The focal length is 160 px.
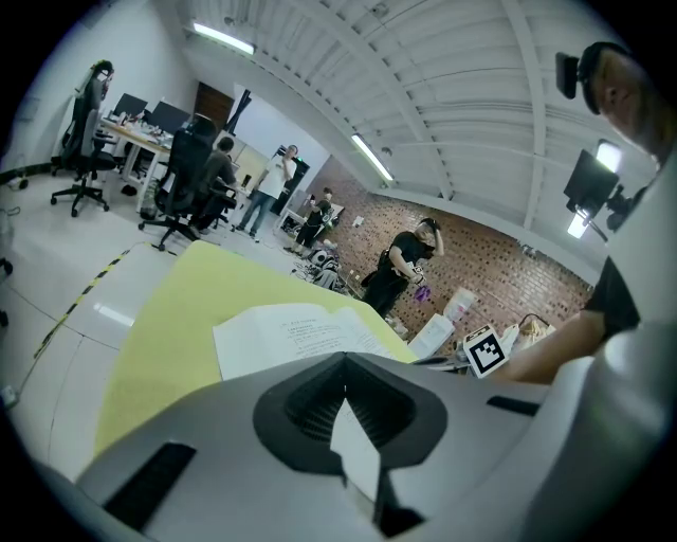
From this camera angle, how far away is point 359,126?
7.925 feet

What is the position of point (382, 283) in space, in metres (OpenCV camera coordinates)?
(0.374, 0.104, 1.529)

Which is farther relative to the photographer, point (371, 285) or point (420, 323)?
point (420, 323)

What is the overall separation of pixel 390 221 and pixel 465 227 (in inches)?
62.47

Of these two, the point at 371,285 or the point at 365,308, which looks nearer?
the point at 365,308

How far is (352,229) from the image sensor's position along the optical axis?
4224 millimetres

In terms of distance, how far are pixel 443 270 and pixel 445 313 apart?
2.471ft

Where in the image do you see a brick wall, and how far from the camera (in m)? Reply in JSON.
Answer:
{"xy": [465, 265], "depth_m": 2.122}

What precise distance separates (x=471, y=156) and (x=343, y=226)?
3484 millimetres

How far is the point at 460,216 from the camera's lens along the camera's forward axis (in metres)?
2.383

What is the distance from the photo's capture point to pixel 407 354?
446mm

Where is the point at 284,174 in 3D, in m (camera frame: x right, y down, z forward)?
(-1.029, -1.694, 2.404)

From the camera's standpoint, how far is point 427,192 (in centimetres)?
297.1

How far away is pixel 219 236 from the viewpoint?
189.1cm

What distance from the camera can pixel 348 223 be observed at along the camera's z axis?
14.493 feet

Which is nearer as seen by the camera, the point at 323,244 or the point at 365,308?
the point at 365,308

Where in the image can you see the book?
(296, 332)

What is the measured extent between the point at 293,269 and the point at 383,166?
2.554m

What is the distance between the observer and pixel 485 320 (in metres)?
1.707
